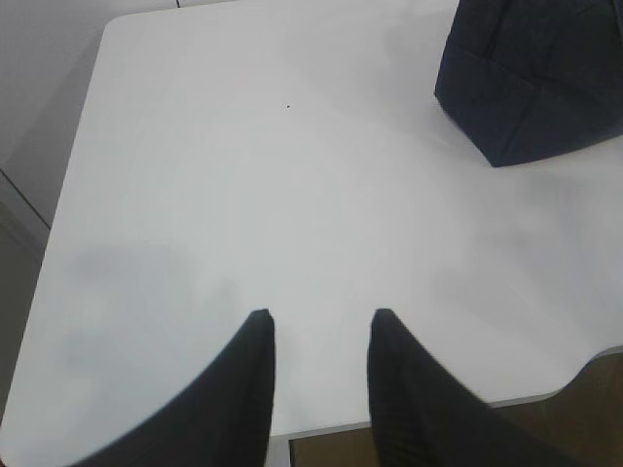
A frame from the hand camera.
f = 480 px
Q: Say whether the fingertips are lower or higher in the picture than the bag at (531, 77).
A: The fingertips are lower in the picture.
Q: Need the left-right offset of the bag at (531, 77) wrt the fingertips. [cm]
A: Probably 17.1 cm to the right.
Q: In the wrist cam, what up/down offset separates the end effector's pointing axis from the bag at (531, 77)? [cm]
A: 3.9 cm up in the tool frame.
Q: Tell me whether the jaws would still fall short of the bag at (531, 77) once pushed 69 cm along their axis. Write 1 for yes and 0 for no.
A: 0
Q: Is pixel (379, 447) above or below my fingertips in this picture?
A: Pixel (379, 447) appears below the fingertips in the picture.
